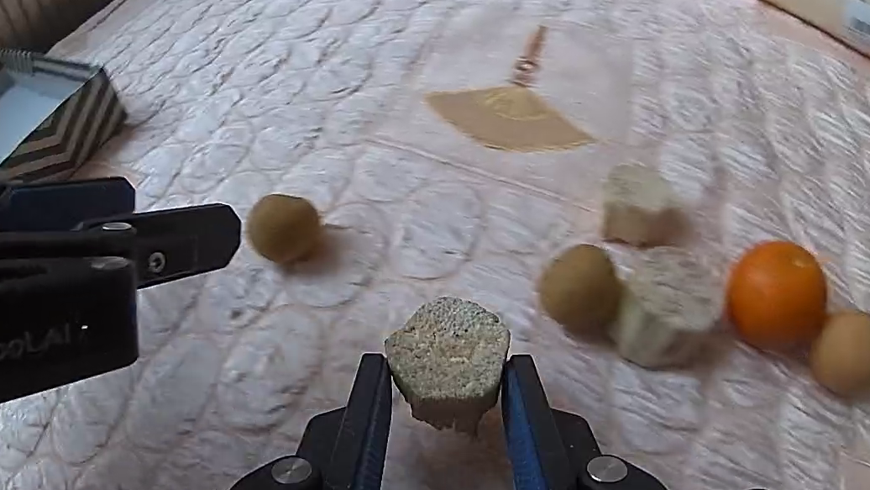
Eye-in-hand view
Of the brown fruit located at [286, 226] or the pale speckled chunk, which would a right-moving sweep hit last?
The pale speckled chunk.
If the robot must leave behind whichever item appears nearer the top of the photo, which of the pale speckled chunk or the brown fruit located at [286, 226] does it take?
The pale speckled chunk.
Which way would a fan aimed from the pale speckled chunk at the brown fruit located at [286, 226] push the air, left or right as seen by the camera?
Left.
